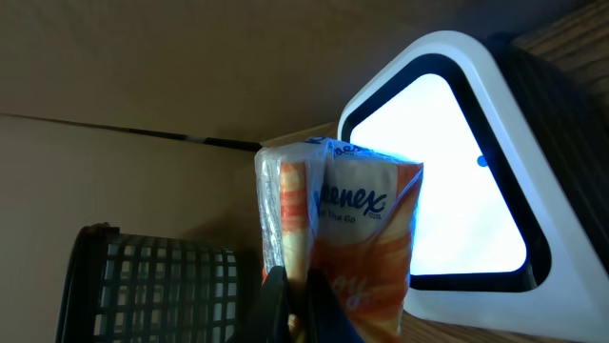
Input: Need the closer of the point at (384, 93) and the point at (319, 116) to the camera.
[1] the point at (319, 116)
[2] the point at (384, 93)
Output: 2
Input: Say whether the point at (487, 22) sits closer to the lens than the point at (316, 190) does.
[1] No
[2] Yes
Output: 1
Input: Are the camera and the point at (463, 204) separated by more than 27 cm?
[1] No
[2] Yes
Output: 1
